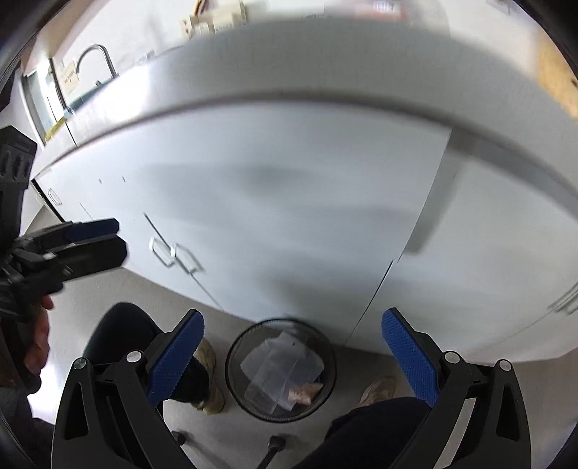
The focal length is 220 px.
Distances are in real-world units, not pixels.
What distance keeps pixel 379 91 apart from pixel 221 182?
14.1 cm

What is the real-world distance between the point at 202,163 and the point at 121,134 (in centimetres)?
9.7

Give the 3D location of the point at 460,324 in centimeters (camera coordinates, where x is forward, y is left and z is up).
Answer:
(30.0, -30.5, -13.5)

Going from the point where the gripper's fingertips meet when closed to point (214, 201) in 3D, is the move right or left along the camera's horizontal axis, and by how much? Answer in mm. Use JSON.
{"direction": "left", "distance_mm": 76}

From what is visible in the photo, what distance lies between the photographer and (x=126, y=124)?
0.13 metres

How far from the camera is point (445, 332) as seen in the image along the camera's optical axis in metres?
0.35

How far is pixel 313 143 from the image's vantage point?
0.12 metres

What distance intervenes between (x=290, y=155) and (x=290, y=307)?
1.188ft

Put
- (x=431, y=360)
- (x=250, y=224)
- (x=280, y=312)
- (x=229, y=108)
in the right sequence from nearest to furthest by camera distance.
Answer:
1. (x=431, y=360)
2. (x=229, y=108)
3. (x=250, y=224)
4. (x=280, y=312)

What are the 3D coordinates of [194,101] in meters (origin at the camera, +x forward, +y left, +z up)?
(0.104, 0.059, 0.090)

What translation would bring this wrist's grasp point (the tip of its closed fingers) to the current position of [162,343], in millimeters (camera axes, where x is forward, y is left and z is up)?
(-59, 51, 0)

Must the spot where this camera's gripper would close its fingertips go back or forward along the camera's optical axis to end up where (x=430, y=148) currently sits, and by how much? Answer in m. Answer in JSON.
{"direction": "back", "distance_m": 0.037}

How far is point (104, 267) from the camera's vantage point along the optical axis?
0.308 ft

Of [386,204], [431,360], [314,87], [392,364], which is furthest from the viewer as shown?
[392,364]

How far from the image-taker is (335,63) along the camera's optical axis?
2.73 inches

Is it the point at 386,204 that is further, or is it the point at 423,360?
the point at 386,204

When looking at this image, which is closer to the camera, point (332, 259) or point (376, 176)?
point (376, 176)

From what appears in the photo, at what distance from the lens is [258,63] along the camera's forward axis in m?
0.08

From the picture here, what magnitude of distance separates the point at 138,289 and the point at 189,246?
0.80 m

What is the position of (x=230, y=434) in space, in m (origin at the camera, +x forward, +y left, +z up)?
(0.547, 0.212, -0.644)

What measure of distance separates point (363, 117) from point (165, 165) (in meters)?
0.17

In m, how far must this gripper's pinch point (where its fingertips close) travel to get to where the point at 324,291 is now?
0.20

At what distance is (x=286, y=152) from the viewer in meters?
0.13

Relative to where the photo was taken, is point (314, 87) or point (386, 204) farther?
point (386, 204)

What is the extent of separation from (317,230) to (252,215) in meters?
0.06

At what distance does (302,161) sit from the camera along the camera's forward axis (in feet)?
0.44

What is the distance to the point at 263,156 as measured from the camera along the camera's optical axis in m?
0.14
